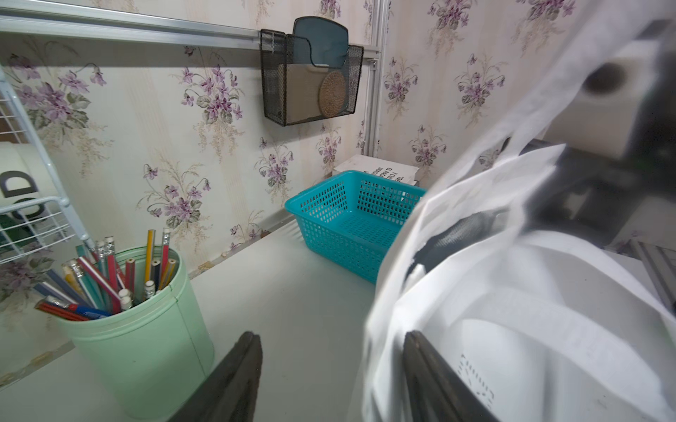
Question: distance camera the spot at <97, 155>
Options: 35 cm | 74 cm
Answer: 35 cm

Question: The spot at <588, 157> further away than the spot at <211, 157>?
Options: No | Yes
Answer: No

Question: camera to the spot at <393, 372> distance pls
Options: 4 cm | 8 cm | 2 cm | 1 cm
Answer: 8 cm

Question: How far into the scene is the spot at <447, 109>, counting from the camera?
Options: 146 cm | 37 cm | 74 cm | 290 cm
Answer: 74 cm

